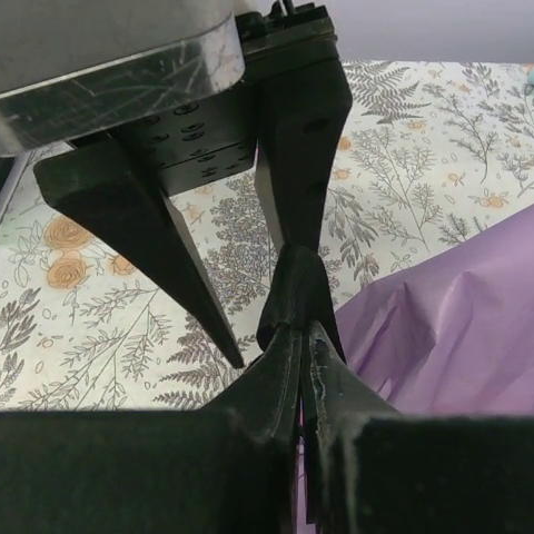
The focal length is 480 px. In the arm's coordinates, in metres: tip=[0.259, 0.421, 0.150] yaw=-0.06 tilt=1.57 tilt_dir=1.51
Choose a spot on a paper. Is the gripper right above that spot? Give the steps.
Paper: pixel (468, 342)
Where the gripper would land: (302, 331)
Gap right in the picture ≈ 0.073 m
Gap up in the picture ≈ 0.026 m (as if seen from straight overhead; perspective puts the point's pixel below the landing spot)
Picture right, in the arm's axes = (cos(yaw), sin(yaw)) = (cos(-0.06), sin(-0.06)) = (0.998, -0.060)
Picture up, in the arm's axes = (-sin(yaw), cos(yaw)) = (0.060, 0.998)
Move = gap right × picture right + gap up × picture up = 0.073 × (0.998, -0.060) + 0.026 × (0.060, 0.998) = (0.074, 0.022) m
New position = tip + move = (0.259, 0.421) + (0.074, 0.022) = (0.333, 0.443) m
Length of the move = √(0.074² + 0.022²) = 0.077 m
Lined up (within 0.02 m)? 0.077 ≥ 0.02, so no
